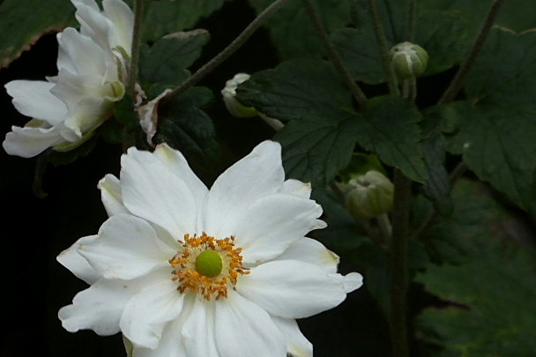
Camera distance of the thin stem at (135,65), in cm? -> Estimated at 36.0 centimetres.
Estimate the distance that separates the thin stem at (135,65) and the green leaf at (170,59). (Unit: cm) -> They're about 2.5 centimetres apart.
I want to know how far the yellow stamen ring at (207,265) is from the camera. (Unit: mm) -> The camera is 335 millimetres from the yellow stamen ring at (207,265).
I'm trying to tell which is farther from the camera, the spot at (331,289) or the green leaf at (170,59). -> The green leaf at (170,59) sits farther back.
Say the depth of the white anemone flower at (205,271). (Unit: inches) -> Its depth is about 13.2 inches.
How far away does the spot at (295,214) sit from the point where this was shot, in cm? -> Maybe 33.4 centimetres.
